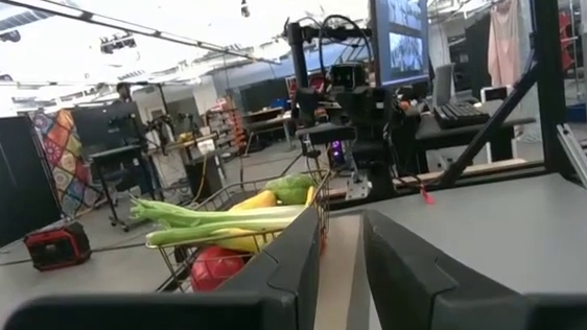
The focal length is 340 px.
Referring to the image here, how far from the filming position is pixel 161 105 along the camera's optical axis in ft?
15.61

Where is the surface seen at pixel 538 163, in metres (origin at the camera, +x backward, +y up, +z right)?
(-0.621, 0.003, 0.472)

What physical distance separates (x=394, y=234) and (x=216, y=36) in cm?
505.5

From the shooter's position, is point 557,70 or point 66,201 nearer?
point 557,70

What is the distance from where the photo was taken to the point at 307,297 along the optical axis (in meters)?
0.06

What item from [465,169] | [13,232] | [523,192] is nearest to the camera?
[523,192]

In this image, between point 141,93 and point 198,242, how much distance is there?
474.0 centimetres

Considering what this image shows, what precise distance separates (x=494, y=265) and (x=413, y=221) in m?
0.16

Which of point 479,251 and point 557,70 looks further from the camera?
point 557,70

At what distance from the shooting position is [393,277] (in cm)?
7.3

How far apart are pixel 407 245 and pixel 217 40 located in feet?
16.58

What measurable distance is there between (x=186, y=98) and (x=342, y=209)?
453.8cm

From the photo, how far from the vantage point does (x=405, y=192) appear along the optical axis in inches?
25.52

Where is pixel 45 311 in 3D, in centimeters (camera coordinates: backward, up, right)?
(-3.7, -1.6, -2.6)

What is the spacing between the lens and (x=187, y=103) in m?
4.82

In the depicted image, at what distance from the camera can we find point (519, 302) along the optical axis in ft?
0.11

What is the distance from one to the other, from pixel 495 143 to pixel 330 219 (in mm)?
427

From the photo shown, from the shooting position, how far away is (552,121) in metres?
0.65

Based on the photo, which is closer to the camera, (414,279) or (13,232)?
(414,279)

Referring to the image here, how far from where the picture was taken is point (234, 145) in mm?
4917

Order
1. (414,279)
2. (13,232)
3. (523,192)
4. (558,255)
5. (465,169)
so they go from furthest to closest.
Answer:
1. (13,232)
2. (465,169)
3. (523,192)
4. (558,255)
5. (414,279)

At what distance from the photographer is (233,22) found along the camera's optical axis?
15.190 feet

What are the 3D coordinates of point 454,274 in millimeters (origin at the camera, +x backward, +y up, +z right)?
(-63, -21, 31)
